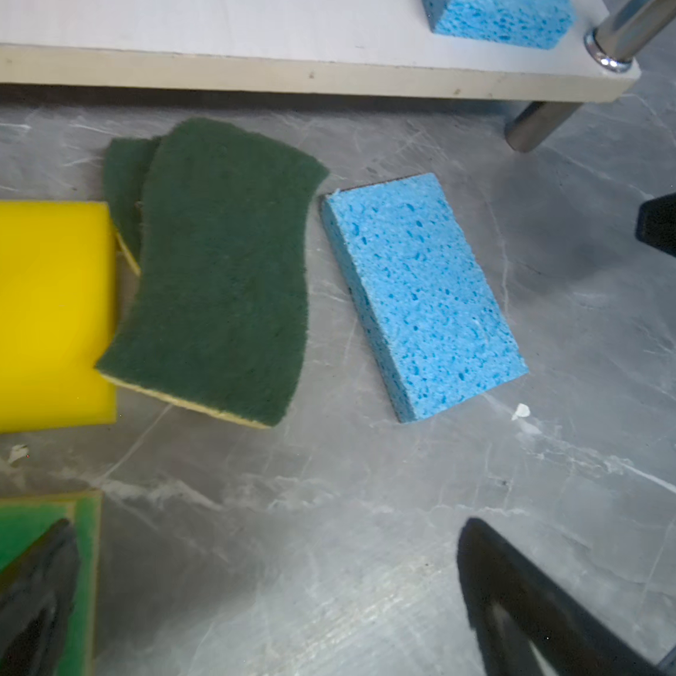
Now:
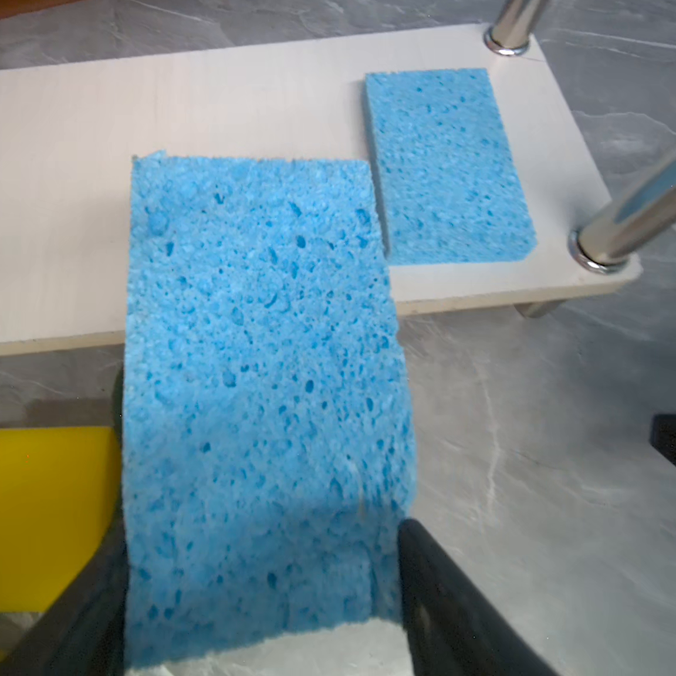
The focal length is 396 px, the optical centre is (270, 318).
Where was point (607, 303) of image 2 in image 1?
[578, 146]
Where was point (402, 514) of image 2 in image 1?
moved
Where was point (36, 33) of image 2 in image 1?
out of view
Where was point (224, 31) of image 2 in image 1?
out of view
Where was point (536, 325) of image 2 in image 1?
[525, 159]
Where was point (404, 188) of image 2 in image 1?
out of view
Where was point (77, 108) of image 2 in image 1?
out of view
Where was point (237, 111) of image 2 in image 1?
out of view
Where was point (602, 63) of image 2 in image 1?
out of view
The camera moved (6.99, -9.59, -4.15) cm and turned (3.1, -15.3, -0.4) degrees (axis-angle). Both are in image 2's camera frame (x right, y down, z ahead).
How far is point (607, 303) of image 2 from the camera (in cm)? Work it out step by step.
In image 1: (578, 146)
Lens distortion: small, but non-square pixels can throw off triangulation
Depth by eye ≈ 27.6 cm
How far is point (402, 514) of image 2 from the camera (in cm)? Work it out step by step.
In image 1: it moved, so can't triangulate
Depth by eye ≈ 9.0 cm
